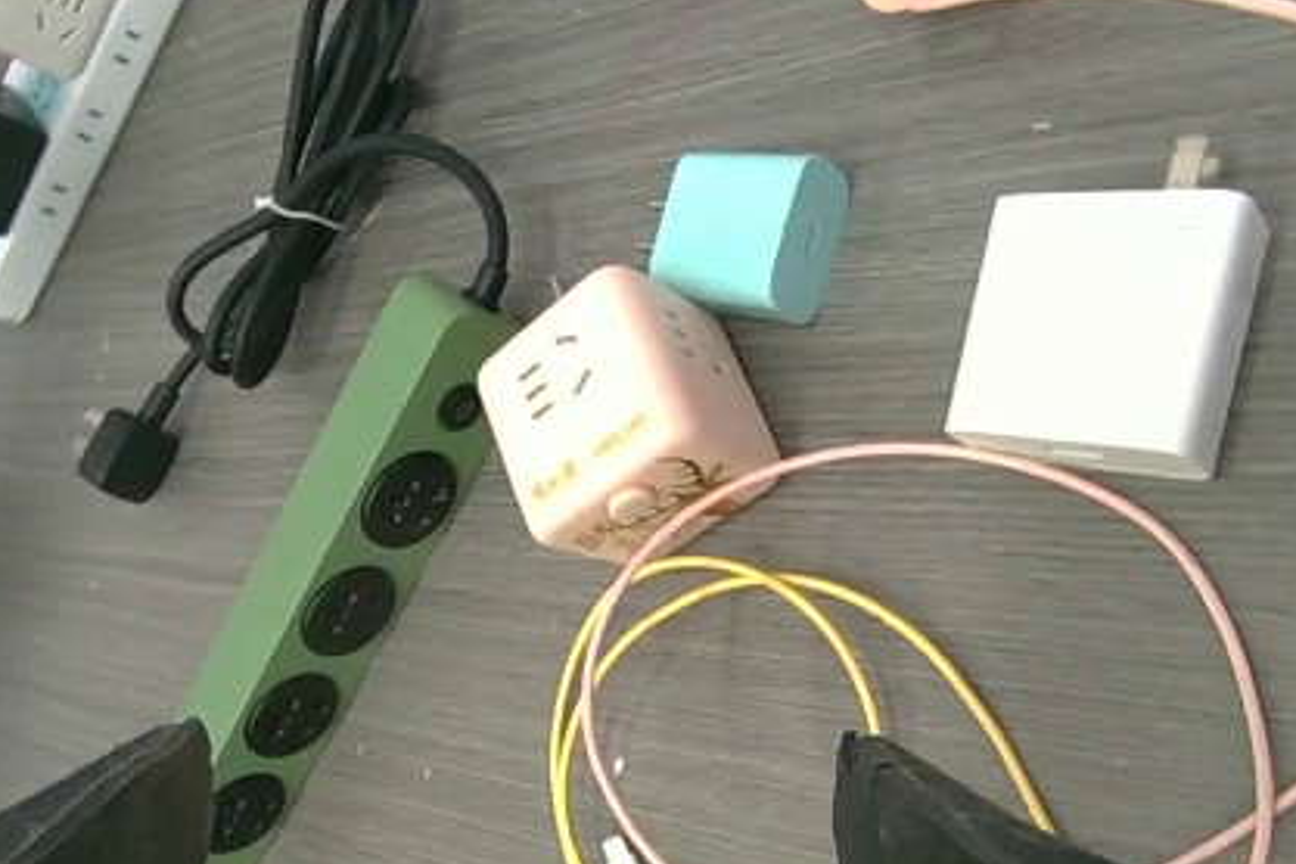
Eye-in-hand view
Which direction, right or left, would the pink cube socket need to go to end up on the other side of the white charger as seen by the camera?
right
In standard image coordinates, is the x value of the green power strip greater than half the image width?
no
To have a horizontal scan of the image reach the white charger before the green power strip, should it begin at the left or right edge?
right
Compared with the white charger, does the green power strip need the focus ring turned more toward infinity?
yes
